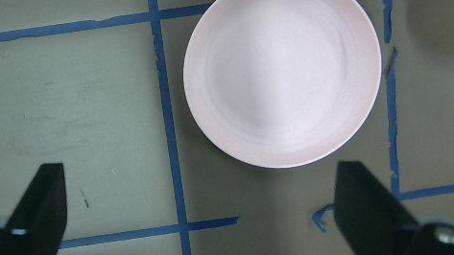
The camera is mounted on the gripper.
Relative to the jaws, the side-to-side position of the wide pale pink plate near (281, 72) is 0.101 m right.
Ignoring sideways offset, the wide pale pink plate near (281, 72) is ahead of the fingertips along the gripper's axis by 0.314 m.
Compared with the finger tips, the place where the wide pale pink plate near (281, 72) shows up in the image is higher.
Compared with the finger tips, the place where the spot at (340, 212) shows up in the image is lower.
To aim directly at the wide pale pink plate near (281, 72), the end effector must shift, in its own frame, down.
